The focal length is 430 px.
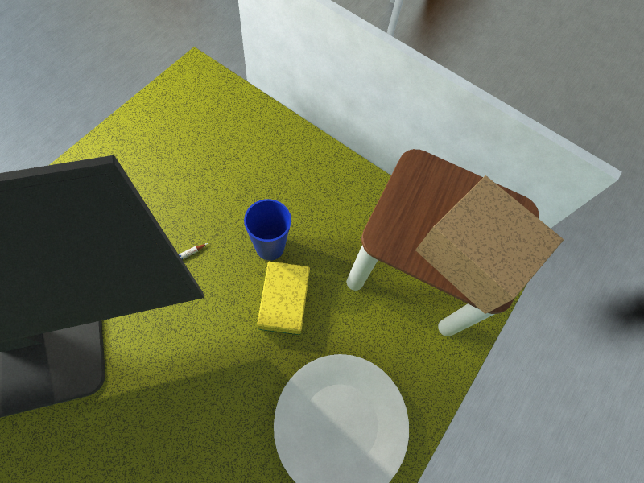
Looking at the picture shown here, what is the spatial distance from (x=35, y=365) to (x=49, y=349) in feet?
0.09

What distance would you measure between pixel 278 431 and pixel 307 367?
9.6cm

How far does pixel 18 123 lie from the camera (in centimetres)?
155.2

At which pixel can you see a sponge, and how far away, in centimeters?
[283, 298], 66.6 centimeters

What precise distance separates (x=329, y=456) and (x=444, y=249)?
347 millimetres

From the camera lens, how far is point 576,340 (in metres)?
1.41

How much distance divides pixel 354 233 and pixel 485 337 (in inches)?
10.94

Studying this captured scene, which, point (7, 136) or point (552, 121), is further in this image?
point (552, 121)

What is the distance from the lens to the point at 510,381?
52.72 inches

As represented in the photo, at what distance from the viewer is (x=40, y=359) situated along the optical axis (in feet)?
2.06

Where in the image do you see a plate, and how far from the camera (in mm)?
(341, 423), 633 mm

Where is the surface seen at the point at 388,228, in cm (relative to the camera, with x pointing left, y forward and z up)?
(-8.8, 56.8, 1.8)

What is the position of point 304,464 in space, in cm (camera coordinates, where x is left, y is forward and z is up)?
(2.4, 60.2, -31.3)

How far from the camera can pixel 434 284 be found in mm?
543

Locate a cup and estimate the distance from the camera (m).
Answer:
(268, 226), 0.714 m

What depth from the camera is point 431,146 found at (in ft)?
3.00

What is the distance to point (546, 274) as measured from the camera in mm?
1490

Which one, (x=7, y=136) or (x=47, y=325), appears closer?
(x=47, y=325)

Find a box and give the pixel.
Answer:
[489, 245]

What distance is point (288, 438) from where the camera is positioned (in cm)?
61.0

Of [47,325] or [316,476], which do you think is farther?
[316,476]
